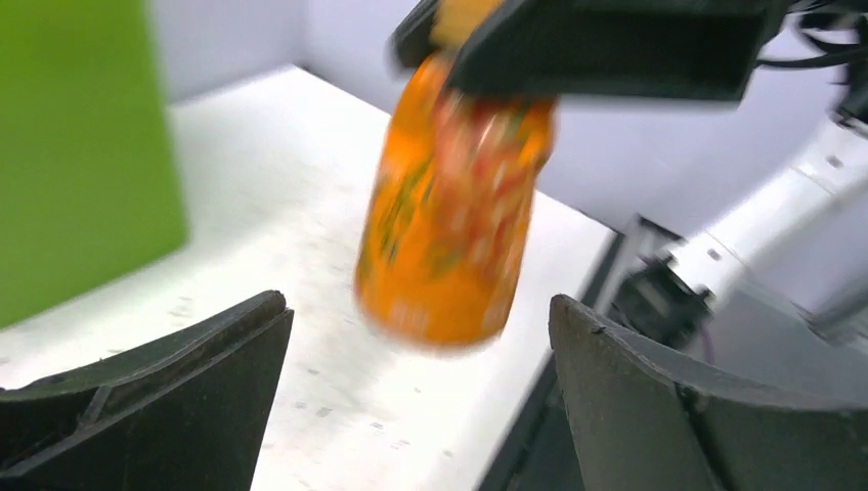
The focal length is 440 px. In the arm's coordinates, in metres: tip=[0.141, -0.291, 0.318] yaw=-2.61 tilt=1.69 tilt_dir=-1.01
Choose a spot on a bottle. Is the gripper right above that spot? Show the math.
Bottle: at (468, 143)
Where the gripper would land: (416, 301)
Offset right in the picture ≈ 0.002 m
Offset up in the picture ≈ 0.007 m
Picture right, in the arm's axes = (cos(yaw), sin(yaw)) = (cos(-2.61), sin(-2.61)) = (-0.862, -0.507)
Picture up, in the arm's axes = (-sin(yaw), cos(yaw)) = (0.507, -0.862)
Move = offset right × picture right + offset up × picture up = 0.002 × (-0.862, -0.507) + 0.007 × (0.507, -0.862) = (0.002, -0.007) m
Goal = tip + move = (0.141, -0.291) + (0.002, -0.007) = (0.143, -0.298) m
Distance to move = √(0.002² + (-0.007)²) = 0.007 m
Lined up (within 0.02 m)? 0.007 < 0.02, so yes
